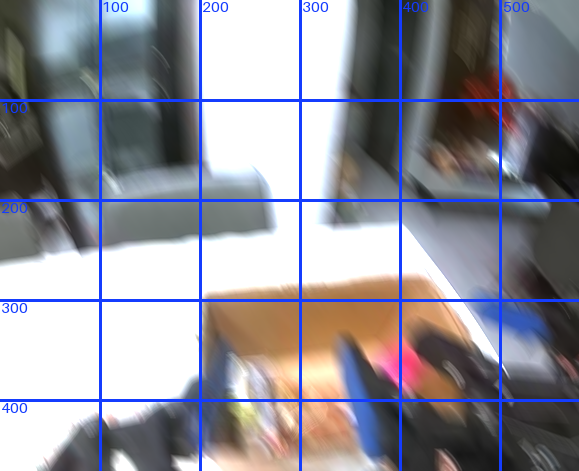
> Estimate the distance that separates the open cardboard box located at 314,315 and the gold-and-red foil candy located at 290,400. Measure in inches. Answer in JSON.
{"result_in": 4.0}
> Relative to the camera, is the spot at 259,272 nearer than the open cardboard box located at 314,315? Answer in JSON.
{"result": false}
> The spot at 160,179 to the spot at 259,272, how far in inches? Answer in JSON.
{"result_in": 11.2}
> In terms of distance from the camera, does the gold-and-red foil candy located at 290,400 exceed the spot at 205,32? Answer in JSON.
{"result": false}
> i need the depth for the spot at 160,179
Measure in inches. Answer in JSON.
{"result_in": 21.3}
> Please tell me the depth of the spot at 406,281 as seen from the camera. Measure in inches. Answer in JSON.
{"result_in": 11.0}
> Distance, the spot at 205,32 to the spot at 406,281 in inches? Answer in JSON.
{"result_in": 44.0}
